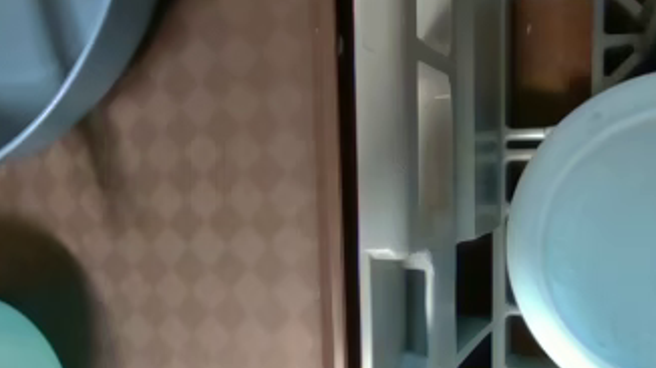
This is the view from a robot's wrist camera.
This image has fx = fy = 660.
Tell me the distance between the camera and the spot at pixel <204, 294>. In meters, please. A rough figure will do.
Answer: 0.25 m
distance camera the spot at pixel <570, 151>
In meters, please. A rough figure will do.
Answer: 0.11 m
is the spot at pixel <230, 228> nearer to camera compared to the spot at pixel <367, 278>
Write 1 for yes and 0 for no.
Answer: 0
